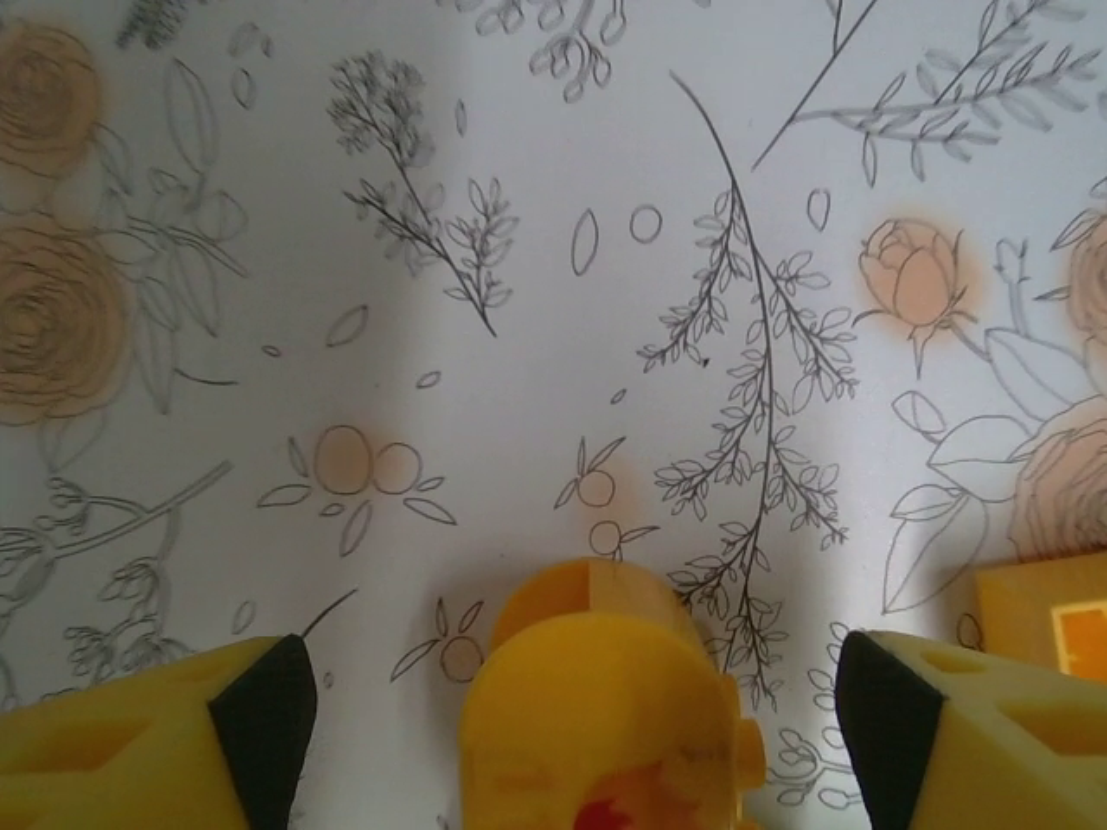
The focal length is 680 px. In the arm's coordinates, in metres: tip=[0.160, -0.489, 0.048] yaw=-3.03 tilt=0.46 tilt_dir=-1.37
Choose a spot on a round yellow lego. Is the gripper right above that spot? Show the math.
Round yellow lego: pixel (597, 666)
Spot straight below the gripper: (572, 662)
Offset right in the image ≈ 0.003 m
Offset up in the image ≈ 0.001 m
Image right, in the arm's axes = (cos(yaw), sin(yaw)) = (cos(-3.03), sin(-3.03)) = (-0.994, -0.111)
Image up, in the arm's axes = (-sin(yaw), cos(yaw)) = (0.111, -0.994)
Move = offset right * image right + offset up * image up = 0.003 * (-0.994, -0.111) + 0.001 * (0.111, -0.994) = (-0.003, -0.001) m
Target = tip + move = (0.160, -0.489) + (-0.003, -0.001) = (0.157, -0.490) m
Length of the move = sqrt((-0.003)^2 + (-0.001)^2) = 0.003 m
Lined up (within 0.02 m)? 0.003 < 0.02, so yes
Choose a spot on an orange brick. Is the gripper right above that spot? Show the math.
Orange brick: pixel (1047, 611)
Spot straight below the gripper: (572, 662)
Offset right in the image ≈ 0.070 m
Offset up in the image ≈ 0.003 m
Image right, in the arm's axes = (cos(yaw), sin(yaw)) = (cos(-3.03), sin(-3.03)) = (-0.994, -0.111)
Image up, in the arm's axes = (-sin(yaw), cos(yaw)) = (0.111, -0.994)
Move = offset right * image right + offset up * image up = 0.070 * (-0.994, -0.111) + 0.003 * (0.111, -0.994) = (-0.069, -0.011) m
Target = tip + move = (0.160, -0.489) + (-0.069, -0.011) = (0.091, -0.500) m
Length of the move = sqrt((-0.069)^2 + (-0.011)^2) = 0.070 m
Lined up (within 0.02 m)? 0.070 >= 0.02, so no
